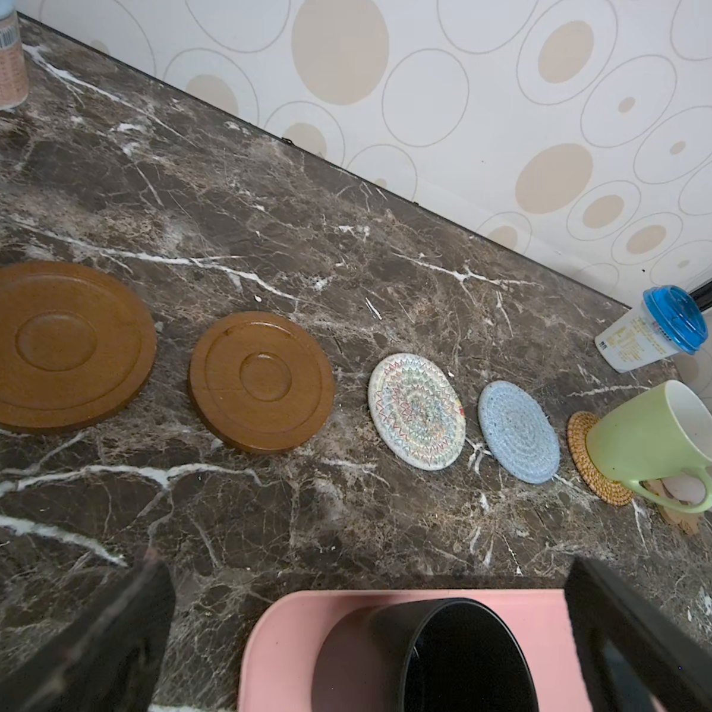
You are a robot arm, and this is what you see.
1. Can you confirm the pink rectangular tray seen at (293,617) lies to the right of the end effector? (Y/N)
N
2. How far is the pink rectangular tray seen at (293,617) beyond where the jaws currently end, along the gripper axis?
8.6 centimeters
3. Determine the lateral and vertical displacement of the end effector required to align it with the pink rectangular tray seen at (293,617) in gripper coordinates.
4.6 centimeters left, 15.2 centimeters down
